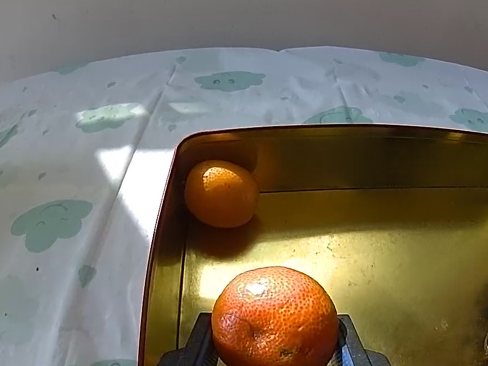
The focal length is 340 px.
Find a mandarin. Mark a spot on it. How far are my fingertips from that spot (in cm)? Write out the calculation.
Where the fingertips would meet: at (272, 322), depth ≈ 13.1 cm
Mandarin: at (275, 319), depth ≈ 9.7 cm
Ahead = object depth − fingertip depth = 9.7 − 13.1 = -3.4 cm
Right of the fingertips ≈ 0.1 cm
Down from the fingertips ≈ -1.0 cm
Total distance = √(ahead² + right² + down²) = √((-3.4)² + 0.1² + (-1.0)²) = 3.5 cm
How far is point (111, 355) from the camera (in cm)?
14.4
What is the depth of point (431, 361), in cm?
14.3
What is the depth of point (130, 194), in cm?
21.1
